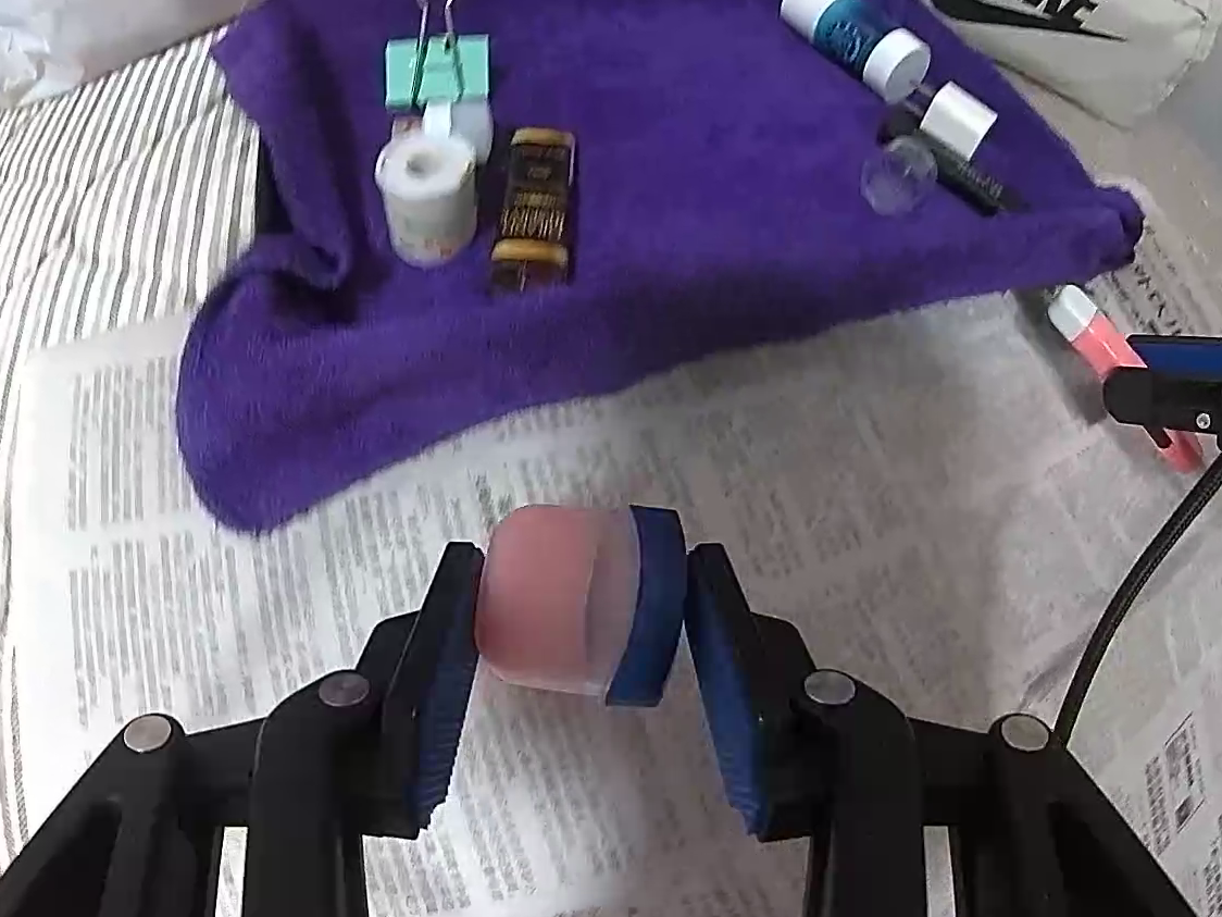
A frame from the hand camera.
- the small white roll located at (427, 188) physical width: 2.7 cm
